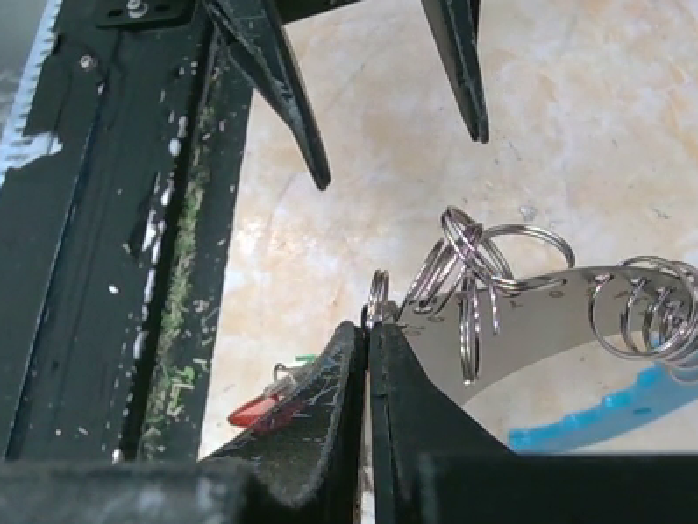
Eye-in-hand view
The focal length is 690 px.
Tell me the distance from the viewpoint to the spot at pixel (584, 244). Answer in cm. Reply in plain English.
Somewhere near 33.8 centimeters.
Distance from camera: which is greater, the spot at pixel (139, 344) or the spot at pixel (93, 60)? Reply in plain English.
The spot at pixel (93, 60) sits farther back.
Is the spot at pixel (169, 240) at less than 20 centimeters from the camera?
No.
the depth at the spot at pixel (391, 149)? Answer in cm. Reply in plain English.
Somewhere near 38.8 centimeters.
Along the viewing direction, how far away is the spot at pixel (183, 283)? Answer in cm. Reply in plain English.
40.2 centimeters, roughly.
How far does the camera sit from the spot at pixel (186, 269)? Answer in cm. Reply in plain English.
Its depth is about 40.6 centimeters.
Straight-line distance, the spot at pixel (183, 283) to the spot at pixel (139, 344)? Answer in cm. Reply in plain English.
Straight line: 4.5 centimeters.
